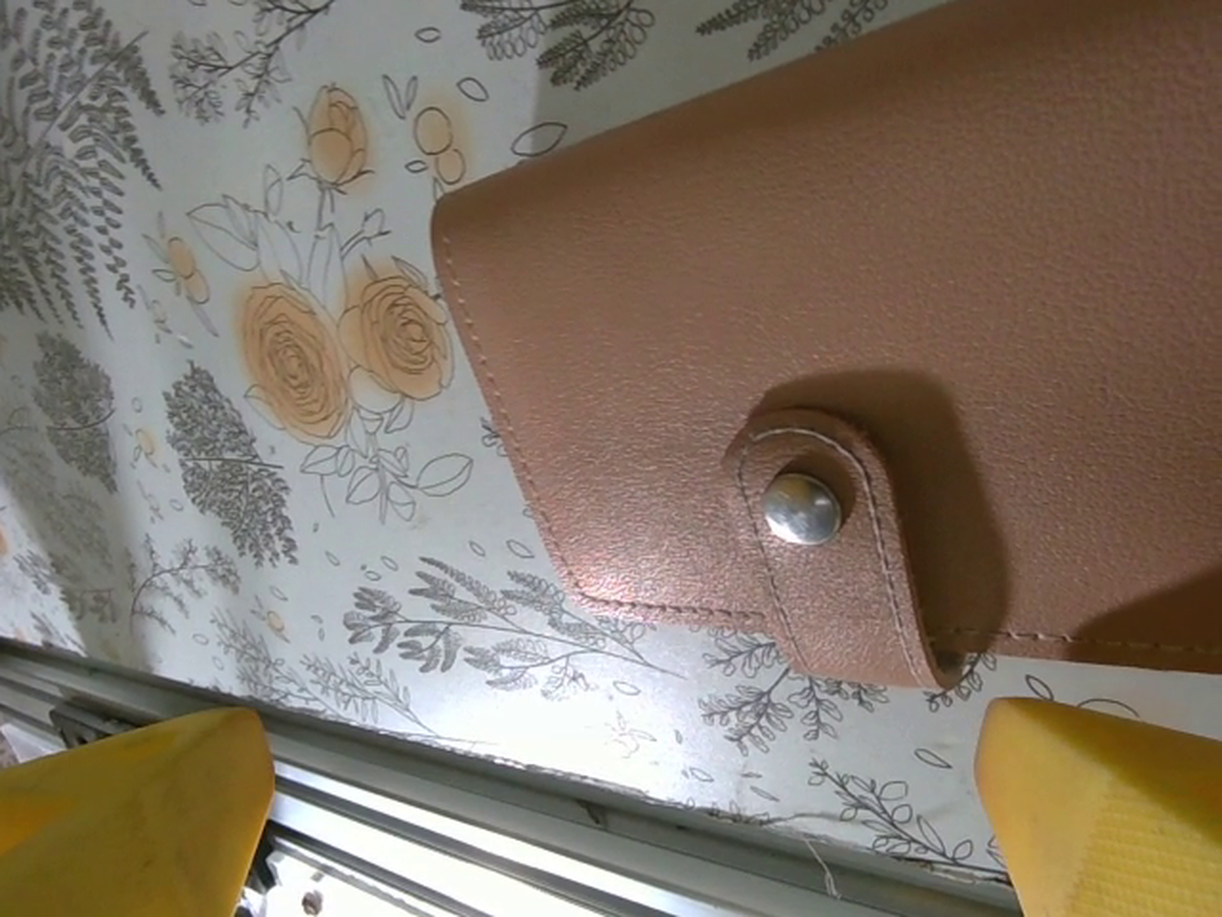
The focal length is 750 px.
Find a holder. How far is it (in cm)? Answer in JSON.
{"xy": [860, 325], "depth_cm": 8.5}
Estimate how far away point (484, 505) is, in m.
0.160
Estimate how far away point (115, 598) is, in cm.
31.5
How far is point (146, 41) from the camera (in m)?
0.162
